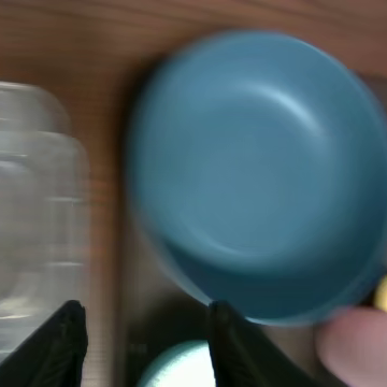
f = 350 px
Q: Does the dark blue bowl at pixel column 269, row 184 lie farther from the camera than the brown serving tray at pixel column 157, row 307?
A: Yes.
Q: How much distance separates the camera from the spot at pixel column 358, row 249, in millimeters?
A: ~283 millimeters.
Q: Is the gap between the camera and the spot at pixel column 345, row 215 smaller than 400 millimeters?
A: Yes.
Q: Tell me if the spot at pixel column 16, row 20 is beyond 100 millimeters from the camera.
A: Yes.
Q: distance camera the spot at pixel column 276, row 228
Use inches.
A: ~11.8 inches.
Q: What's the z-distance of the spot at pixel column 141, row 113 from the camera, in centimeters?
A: ~27.5 centimeters.
